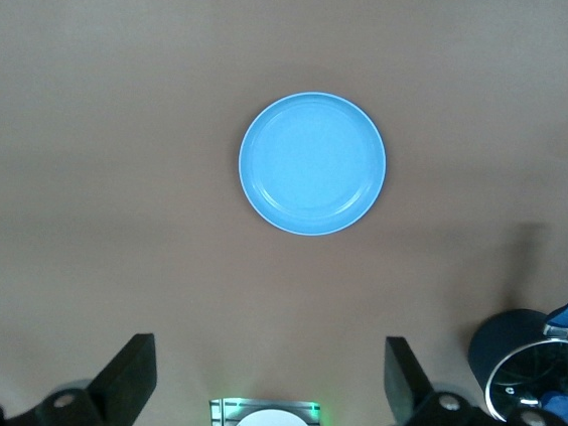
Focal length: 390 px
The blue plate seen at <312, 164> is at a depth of 542 mm.
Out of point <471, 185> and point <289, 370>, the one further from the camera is point <289, 370>.
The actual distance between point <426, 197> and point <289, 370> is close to 374 mm.
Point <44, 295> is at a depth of 651 mm.
